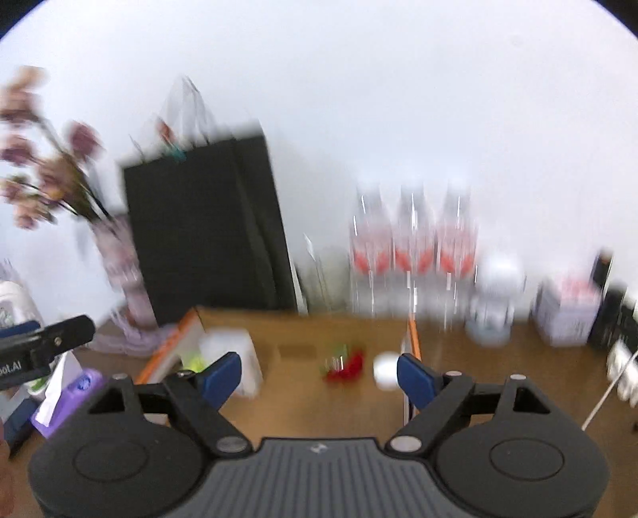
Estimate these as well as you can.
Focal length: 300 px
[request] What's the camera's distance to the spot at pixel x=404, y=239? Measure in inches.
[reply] 15.6
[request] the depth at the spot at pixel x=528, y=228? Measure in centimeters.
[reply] 37.1
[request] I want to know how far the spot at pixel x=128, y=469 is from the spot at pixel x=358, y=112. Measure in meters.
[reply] 0.432
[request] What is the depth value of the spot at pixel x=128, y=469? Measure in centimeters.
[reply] 4.0
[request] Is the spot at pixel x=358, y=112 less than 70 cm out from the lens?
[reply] Yep
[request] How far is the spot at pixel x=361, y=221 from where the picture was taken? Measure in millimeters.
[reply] 415
